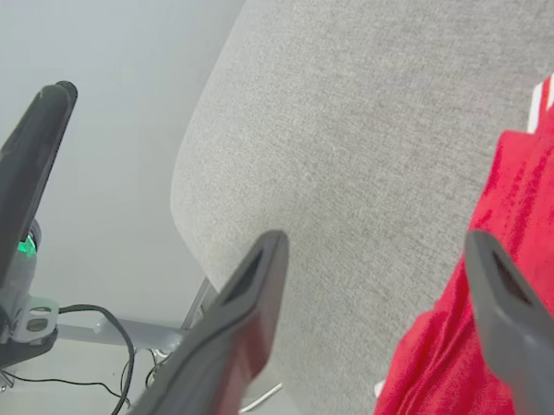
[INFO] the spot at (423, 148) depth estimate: 20.8 cm
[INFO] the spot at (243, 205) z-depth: 35.2 cm
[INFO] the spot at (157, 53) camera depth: 64.9 cm
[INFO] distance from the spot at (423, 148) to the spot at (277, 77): 18.5 cm
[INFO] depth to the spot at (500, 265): 8.3 cm
